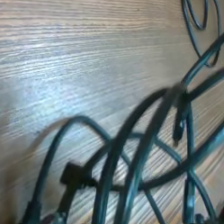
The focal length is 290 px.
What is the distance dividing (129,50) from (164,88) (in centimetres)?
8.4

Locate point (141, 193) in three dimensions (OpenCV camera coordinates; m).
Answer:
(0.034, 0.092, 0.322)

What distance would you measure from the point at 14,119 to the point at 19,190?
0.049 meters

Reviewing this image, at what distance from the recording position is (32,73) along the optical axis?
22.5cm

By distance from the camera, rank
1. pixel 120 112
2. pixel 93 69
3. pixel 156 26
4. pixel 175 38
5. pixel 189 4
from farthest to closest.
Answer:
1. pixel 189 4
2. pixel 175 38
3. pixel 156 26
4. pixel 120 112
5. pixel 93 69

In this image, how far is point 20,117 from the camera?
8.36 inches

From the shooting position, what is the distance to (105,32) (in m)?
0.302

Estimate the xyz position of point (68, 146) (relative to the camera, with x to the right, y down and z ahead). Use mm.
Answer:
(-35, 28, 244)

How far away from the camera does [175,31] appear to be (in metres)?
0.440

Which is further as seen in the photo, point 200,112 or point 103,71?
point 200,112

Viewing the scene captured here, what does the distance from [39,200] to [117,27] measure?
19.7 centimetres

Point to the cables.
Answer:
[147, 135]

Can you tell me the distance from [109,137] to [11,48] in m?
0.120

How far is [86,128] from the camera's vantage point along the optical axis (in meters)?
0.263

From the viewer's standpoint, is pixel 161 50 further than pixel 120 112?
Yes

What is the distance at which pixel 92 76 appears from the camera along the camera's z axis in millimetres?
277

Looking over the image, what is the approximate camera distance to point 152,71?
0.369 metres

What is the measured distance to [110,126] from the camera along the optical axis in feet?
0.954
